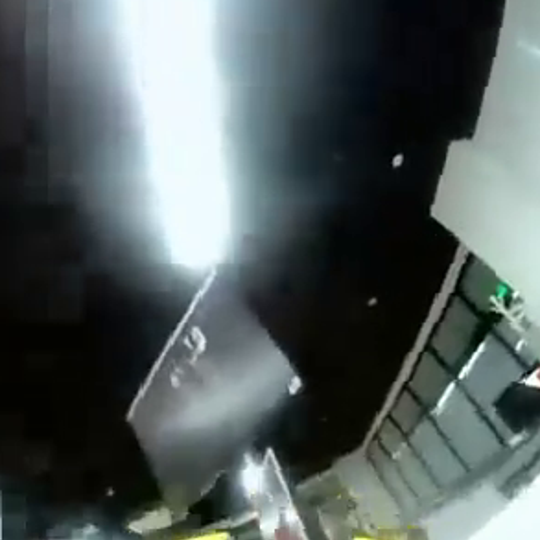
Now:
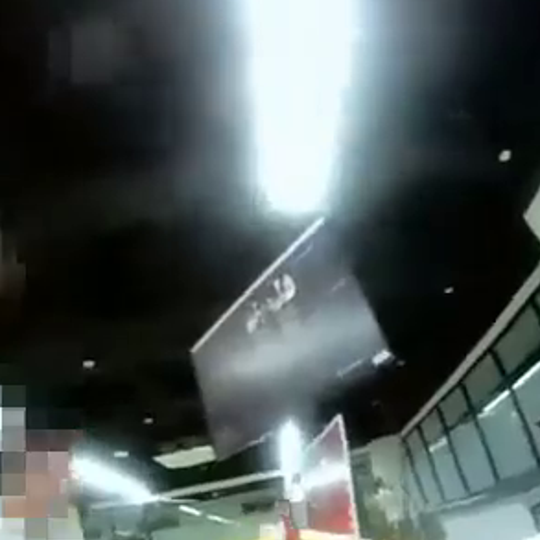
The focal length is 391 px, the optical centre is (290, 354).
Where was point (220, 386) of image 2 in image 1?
[160, 445]
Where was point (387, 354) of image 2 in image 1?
[299, 382]
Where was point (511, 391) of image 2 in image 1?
[458, 382]
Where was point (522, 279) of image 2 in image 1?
[443, 273]
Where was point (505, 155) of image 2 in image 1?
[398, 160]
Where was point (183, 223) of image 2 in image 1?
[100, 294]
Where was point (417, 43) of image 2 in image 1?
[292, 71]
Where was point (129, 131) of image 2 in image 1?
[33, 213]
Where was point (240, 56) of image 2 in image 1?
[125, 119]
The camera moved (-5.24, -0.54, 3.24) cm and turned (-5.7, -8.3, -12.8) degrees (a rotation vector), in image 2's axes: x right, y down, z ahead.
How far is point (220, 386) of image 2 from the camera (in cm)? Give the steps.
Match in image 1: (160, 445)
Lens distortion: too large to triangulate
Depth by eye ≈ 105.8 cm
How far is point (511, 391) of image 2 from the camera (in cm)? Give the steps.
Match in image 1: (458, 382)
Lens distortion: too large to triangulate
Depth by eye ≈ 407.0 cm
